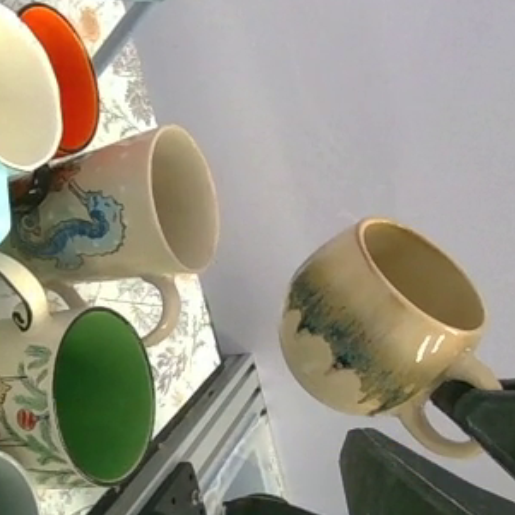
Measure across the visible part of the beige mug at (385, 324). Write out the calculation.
True span ≈ 11.0 cm
Edge pixels: (292, 284), (490, 369)
Span in pixels = √((490 - 292)² + (369 - 284)²) = 215 px
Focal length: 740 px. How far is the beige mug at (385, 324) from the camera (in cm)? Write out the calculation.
Distance from the camera = focal length × true span / span in pixels = 740 × 11.0 / 215 = 37.9 cm
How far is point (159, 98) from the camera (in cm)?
78.1
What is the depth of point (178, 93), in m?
0.770
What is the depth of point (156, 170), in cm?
47.0
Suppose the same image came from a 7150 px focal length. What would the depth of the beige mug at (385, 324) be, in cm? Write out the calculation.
Distance from the camera = focal length × true span / span in pixels = 7150 × 11.0 / 215 = 365.8 cm
